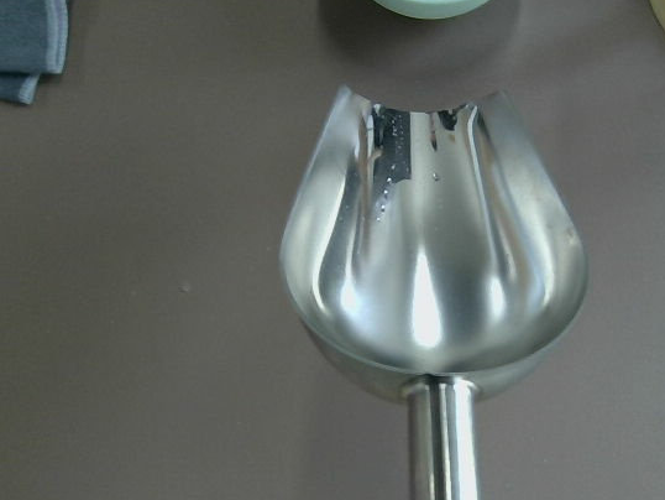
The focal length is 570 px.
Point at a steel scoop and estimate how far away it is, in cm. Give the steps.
Pixel: (433, 256)
Opposite edges: (340, 369), (584, 264)
Apparent span = sqrt((584 - 340)**2 + (369 - 264)**2) = 266 px
True span ~ 6.9 cm
Distance from the camera = focal length * true span / apparent span = 570 * 6.9 / 266 = 14.8 cm
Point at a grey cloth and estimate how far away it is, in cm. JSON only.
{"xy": [33, 21], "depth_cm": 38.3}
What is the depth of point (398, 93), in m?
0.383
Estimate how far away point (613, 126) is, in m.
0.376
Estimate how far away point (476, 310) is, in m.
0.139
